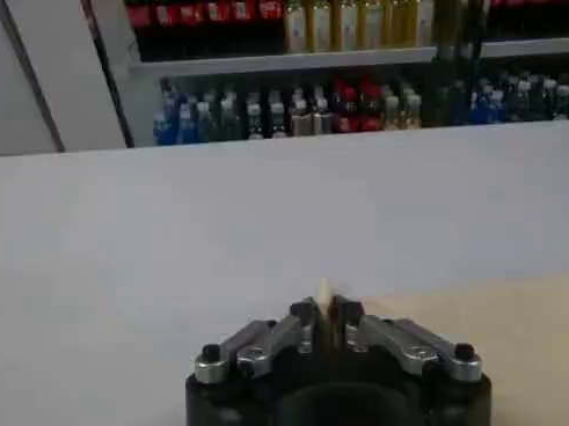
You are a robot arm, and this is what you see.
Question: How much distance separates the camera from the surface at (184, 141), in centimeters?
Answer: 121.6cm

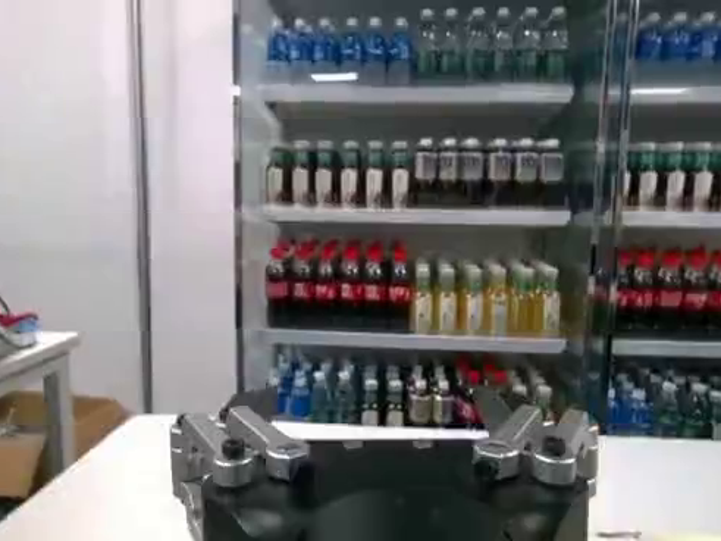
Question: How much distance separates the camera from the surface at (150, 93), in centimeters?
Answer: 198.3cm

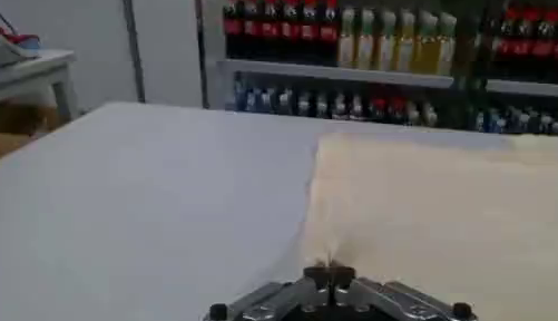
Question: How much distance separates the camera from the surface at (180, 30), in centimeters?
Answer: 203.9cm

